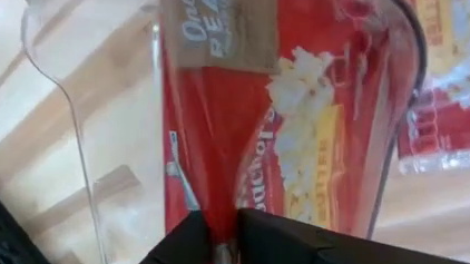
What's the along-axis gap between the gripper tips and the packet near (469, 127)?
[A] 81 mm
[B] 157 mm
[A] 81 mm
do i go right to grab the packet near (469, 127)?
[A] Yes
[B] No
[A] Yes
